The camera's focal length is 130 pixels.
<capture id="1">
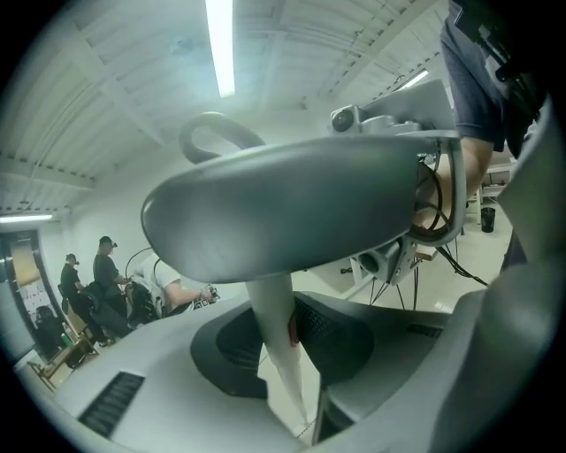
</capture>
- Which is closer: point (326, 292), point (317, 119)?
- Point (326, 292)
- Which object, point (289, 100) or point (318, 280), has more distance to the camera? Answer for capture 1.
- Point (289, 100)
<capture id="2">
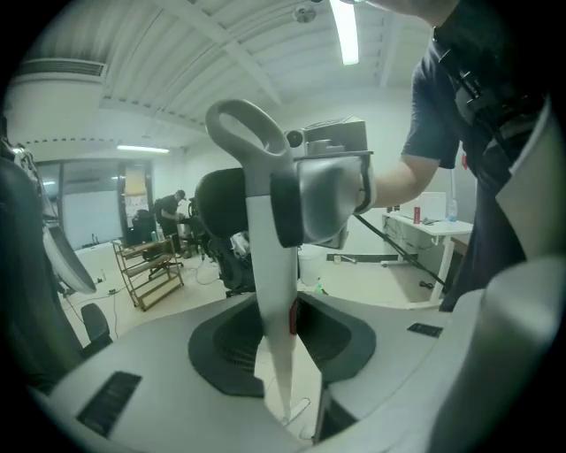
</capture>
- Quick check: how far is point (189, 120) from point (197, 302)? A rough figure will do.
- 11 feet
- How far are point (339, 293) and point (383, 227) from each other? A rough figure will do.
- 4 feet
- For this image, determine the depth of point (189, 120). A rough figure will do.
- 7 feet
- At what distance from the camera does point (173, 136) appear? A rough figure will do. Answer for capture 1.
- 5 feet
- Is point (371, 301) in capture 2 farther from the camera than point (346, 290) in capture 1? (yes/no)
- No
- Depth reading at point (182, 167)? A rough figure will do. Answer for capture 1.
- 6 feet
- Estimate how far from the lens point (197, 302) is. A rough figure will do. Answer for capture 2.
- 4 feet
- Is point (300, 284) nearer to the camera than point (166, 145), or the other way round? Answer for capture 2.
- Point (300, 284)
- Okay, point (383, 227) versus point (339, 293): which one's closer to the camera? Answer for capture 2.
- Point (339, 293)
